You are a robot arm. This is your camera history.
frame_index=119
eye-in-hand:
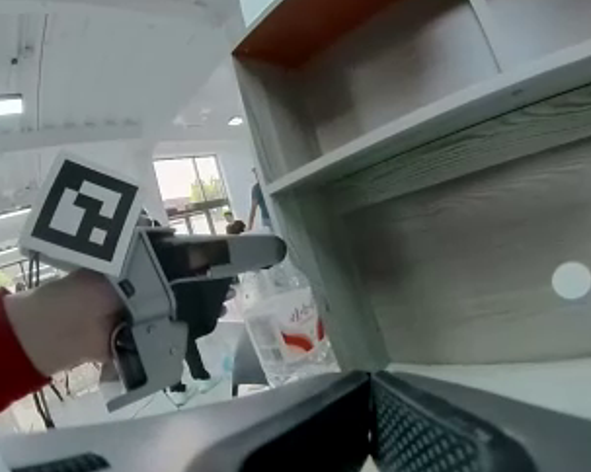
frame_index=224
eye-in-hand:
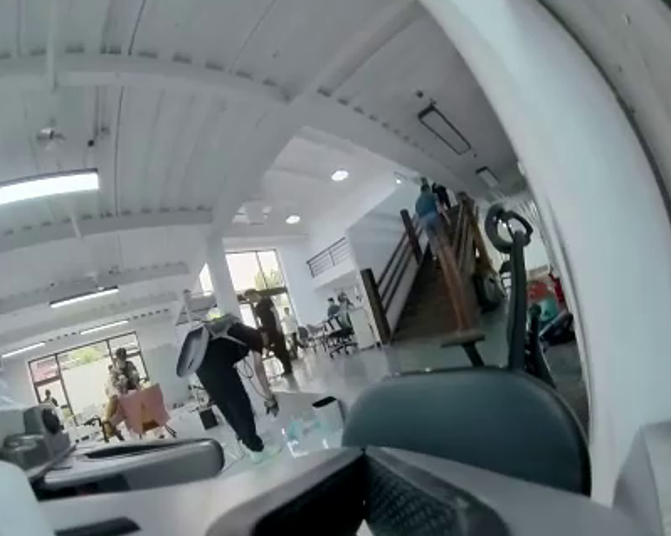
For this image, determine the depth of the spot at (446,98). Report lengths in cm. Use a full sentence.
Seen from the camera, the spot at (446,98) lies at a depth of 247.0 cm.
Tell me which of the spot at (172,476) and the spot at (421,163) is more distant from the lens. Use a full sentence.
As for the spot at (172,476) and the spot at (421,163), the farther away is the spot at (421,163).
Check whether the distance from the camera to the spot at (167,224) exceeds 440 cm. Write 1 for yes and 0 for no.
0
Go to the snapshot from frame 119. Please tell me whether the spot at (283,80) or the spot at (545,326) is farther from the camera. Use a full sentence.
Measured from the camera, the farther of the spot at (283,80) and the spot at (545,326) is the spot at (283,80).
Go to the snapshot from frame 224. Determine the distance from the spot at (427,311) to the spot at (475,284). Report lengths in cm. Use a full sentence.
The vector from the spot at (427,311) to the spot at (475,284) has a length of 97.7 cm.
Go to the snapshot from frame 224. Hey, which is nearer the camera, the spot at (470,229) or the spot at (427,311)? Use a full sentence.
Depth-wise, of the spot at (470,229) and the spot at (427,311), the nearer is the spot at (427,311).
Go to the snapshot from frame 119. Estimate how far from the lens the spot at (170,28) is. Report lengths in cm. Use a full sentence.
The z-distance from the camera to the spot at (170,28) is 214.6 cm.
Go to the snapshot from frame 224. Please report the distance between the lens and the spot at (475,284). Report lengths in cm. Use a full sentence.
The spot at (475,284) sits 383.5 cm from the camera.
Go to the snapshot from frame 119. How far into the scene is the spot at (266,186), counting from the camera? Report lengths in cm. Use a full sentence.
Relative to the camera, the spot at (266,186) sits at a depth of 39.0 cm.
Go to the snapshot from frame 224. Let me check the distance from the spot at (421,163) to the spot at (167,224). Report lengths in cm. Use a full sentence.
The vector from the spot at (421,163) to the spot at (167,224) has a length of 351.2 cm.
